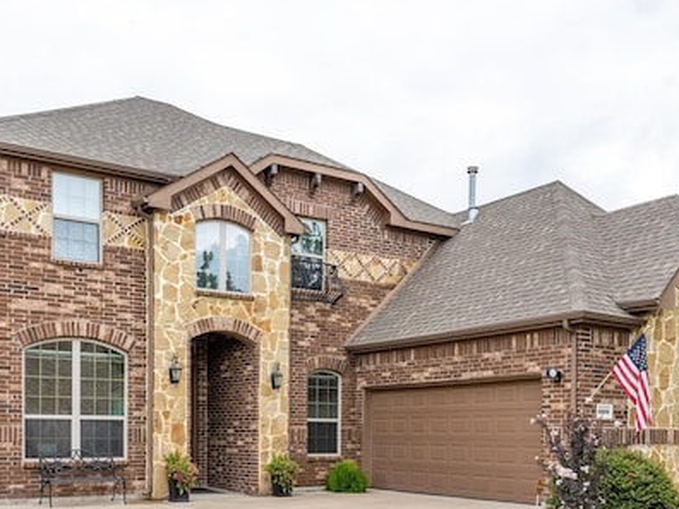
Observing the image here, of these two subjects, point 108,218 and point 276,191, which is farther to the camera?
point 276,191

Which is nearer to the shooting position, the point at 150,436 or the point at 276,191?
the point at 150,436

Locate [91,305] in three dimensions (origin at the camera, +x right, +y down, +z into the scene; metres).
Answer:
(-4.40, 0.91, 13.26)

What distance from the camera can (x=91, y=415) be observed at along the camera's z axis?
42.5ft

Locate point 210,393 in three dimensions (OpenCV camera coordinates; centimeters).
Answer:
(-277, 298, 1599)

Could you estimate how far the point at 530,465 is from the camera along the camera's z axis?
12794mm

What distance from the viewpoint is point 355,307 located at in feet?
56.2

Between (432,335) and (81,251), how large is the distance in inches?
267

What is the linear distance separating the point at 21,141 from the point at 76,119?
2381 millimetres

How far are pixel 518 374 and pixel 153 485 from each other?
6.70m

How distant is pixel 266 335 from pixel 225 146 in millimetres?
4704

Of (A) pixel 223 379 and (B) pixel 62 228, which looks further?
(A) pixel 223 379

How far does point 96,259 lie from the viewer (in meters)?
13.5

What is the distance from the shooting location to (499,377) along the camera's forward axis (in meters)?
13.6

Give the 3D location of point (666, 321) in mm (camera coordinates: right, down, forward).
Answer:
(5679, 1169, 13247)

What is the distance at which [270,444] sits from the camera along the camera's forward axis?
14.5 metres

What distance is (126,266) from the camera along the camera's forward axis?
13722 millimetres

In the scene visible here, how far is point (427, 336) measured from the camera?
14825mm

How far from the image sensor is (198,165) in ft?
49.9

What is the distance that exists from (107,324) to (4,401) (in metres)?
2.14

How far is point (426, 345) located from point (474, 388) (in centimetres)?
139
